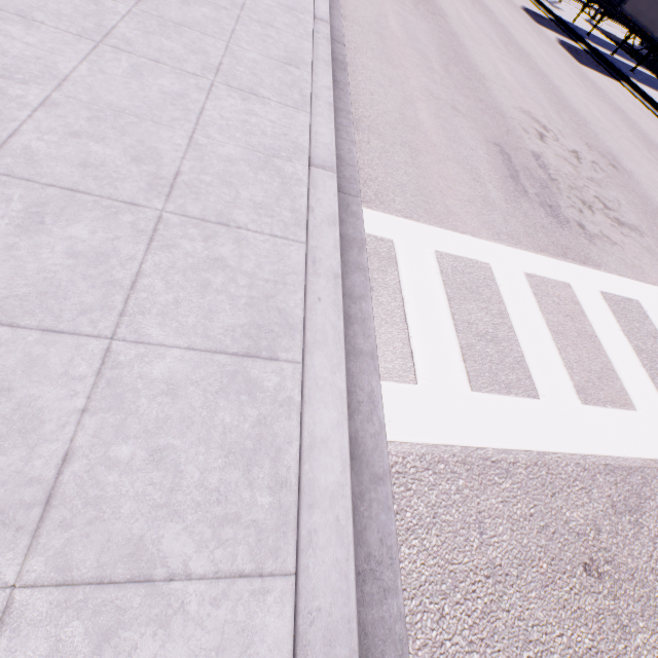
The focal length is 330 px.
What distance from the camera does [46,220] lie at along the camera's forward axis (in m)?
2.39

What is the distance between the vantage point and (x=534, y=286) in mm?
4398

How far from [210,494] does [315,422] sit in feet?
2.43

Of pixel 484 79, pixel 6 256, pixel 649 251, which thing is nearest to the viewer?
pixel 6 256

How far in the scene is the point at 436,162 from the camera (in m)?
5.41

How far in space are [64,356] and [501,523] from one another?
3.26 m

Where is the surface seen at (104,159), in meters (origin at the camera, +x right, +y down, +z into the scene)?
(-1.96, -1.47, 2.87)

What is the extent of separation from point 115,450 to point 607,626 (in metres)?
3.56

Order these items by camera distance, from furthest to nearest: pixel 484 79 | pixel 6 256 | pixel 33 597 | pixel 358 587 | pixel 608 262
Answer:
pixel 484 79 → pixel 608 262 → pixel 6 256 → pixel 358 587 → pixel 33 597

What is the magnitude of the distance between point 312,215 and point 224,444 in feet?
7.57

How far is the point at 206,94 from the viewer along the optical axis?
3.90 meters

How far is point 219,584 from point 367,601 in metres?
0.91

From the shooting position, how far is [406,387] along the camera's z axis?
9.61 feet

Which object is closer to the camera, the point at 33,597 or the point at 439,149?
the point at 33,597

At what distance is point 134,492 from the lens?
5.67 ft

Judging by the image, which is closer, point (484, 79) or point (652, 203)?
point (652, 203)

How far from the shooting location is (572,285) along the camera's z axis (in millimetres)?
4715

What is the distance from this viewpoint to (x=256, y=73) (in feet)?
14.9

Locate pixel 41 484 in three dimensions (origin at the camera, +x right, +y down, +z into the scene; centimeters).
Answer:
(-143, 77, 163)

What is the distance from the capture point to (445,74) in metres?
8.07

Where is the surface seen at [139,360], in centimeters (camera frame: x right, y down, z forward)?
(-120, 20, 208)

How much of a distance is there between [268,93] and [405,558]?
17.4 feet

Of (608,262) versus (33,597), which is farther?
(608,262)
